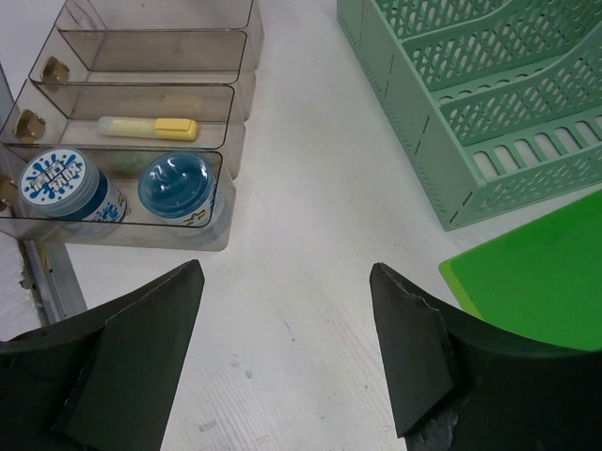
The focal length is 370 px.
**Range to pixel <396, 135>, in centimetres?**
The camera is 40.4 cm from pixel <396, 135>.

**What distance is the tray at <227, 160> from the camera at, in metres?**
It's about 0.355 m away.

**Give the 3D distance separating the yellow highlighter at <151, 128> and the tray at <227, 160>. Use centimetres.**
Just about 12.1 cm.

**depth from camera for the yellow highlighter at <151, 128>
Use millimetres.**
Estimated at 411 mm.

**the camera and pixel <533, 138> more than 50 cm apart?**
no

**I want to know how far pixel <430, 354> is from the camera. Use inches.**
Estimated at 3.3 in.

